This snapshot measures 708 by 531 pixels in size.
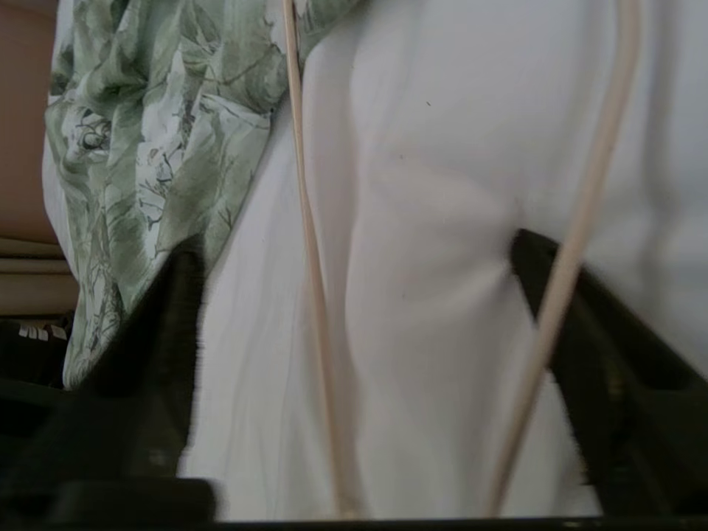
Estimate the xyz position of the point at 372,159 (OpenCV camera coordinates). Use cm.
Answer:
(0.5, -3.2, 14.7)

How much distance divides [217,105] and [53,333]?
588 millimetres

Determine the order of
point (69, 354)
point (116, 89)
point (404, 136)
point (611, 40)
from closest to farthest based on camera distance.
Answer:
point (611, 40) < point (404, 136) < point (116, 89) < point (69, 354)

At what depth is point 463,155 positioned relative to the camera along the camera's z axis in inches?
4.76

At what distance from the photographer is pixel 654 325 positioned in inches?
3.49

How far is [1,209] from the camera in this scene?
1328mm

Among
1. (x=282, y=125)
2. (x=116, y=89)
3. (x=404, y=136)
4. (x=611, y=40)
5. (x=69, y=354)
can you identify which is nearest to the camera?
(x=611, y=40)

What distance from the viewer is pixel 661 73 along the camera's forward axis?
0.088 meters

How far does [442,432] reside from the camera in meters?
0.123

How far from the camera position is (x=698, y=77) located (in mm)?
84

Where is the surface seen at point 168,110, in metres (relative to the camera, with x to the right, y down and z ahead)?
(-0.114, -0.095, 0.285)

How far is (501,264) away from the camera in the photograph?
0.113 metres

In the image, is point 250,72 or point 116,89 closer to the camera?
point 250,72

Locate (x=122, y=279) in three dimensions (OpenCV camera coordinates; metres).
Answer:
(-0.162, 0.010, 0.322)

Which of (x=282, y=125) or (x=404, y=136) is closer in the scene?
(x=404, y=136)

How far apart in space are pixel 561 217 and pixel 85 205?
53.2 cm

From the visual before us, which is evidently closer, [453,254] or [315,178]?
[453,254]

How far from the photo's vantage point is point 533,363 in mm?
107

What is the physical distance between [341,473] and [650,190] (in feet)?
0.380

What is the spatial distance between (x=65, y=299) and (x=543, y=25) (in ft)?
5.139

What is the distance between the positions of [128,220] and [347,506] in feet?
0.856

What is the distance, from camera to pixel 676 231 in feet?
0.284

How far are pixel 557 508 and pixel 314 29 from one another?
0.150 metres
